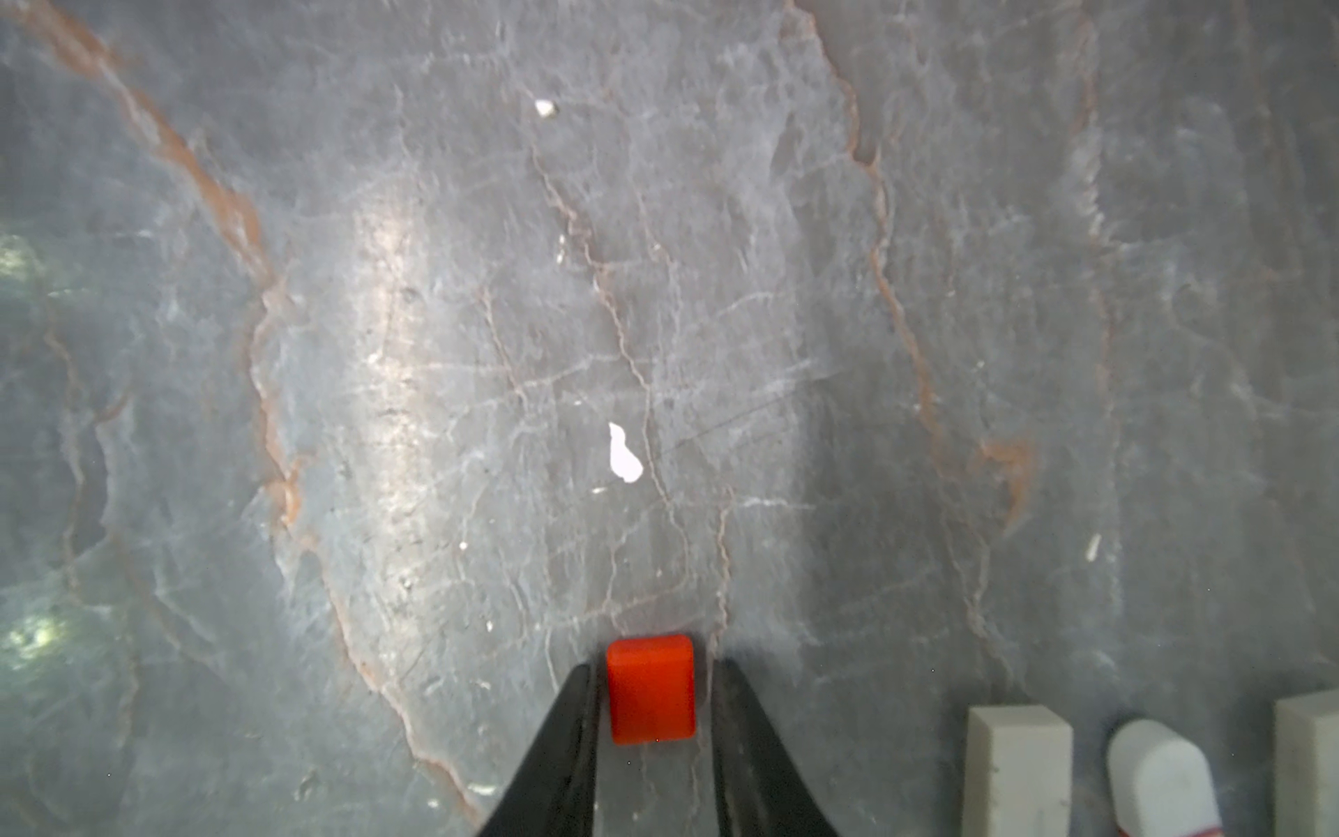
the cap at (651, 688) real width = 1.7 cm.
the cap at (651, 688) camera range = 9.2 cm.
